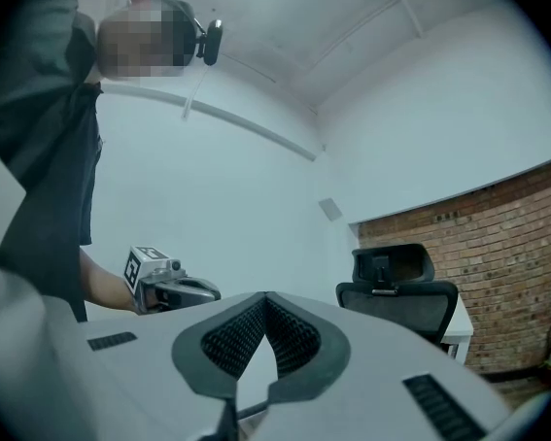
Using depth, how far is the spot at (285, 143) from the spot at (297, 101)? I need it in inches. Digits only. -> 38.2
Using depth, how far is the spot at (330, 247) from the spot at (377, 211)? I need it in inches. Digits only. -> 20.7
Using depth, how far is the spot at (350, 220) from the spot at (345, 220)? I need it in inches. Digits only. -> 1.8
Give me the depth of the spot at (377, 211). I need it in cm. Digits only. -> 112.7
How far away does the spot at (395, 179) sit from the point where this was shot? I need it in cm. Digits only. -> 102.3
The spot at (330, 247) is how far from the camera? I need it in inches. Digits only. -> 52.4
